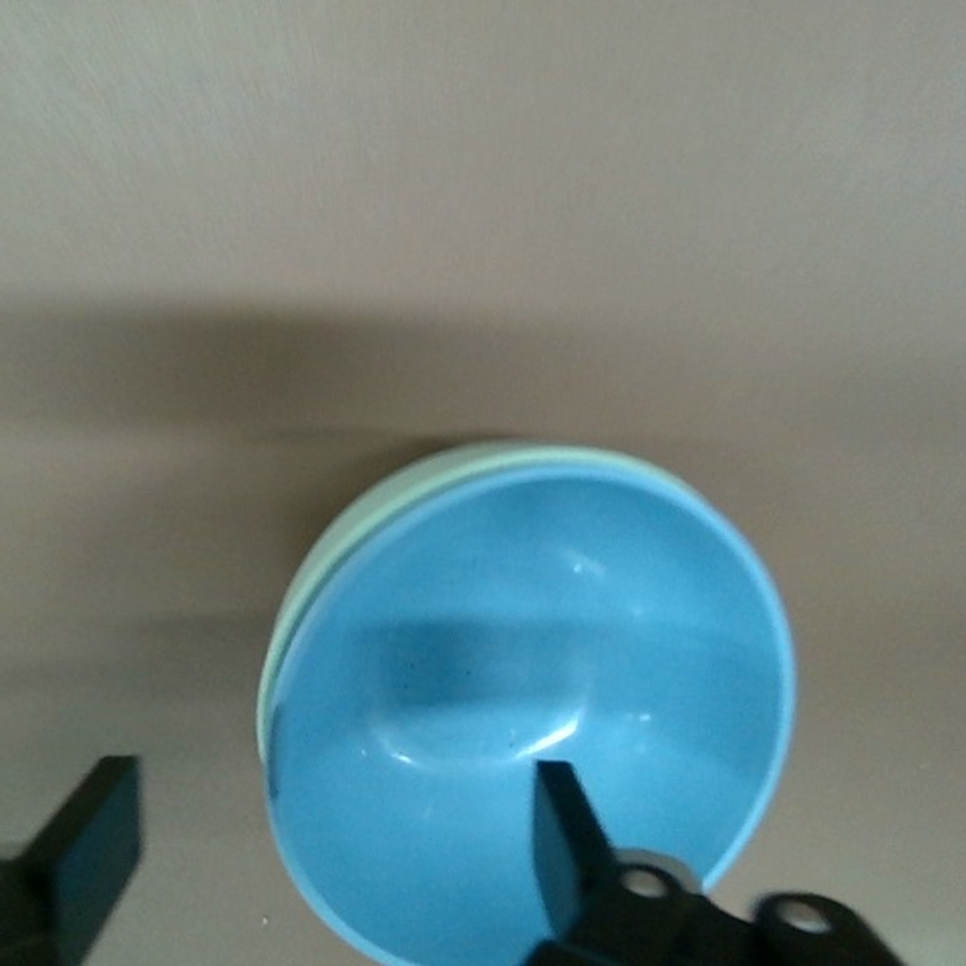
the blue bowl at 556,604 L/R of the jaws ... right
the blue bowl at 556,604 depth along approach from the gripper tips (millimeters) ... 84
vertical aim offset for the blue bowl at 556,604, gripper frame (millimeters; count up as positive) ... 19
